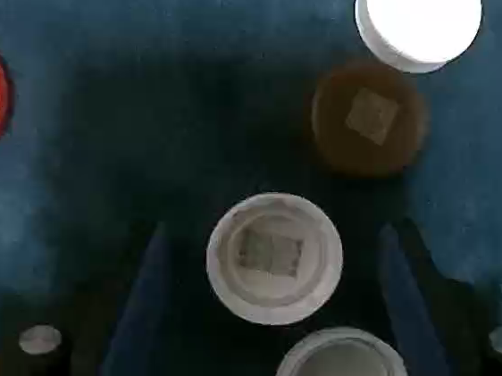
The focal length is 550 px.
(1) To narrow the gap between the white lid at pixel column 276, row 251 and the brown cap at pixel column 371, row 113 by nudging only the brown cap at pixel column 371, row 113, which side of the brown cap at pixel column 371, row 113 do you touch, left or right, in the camera's view?
Solution: right
(2) To carry something from the white lid over to the brown cap at pixel column 371, row 113, which direction in the camera image does the arm travel, left or right?
Solution: right
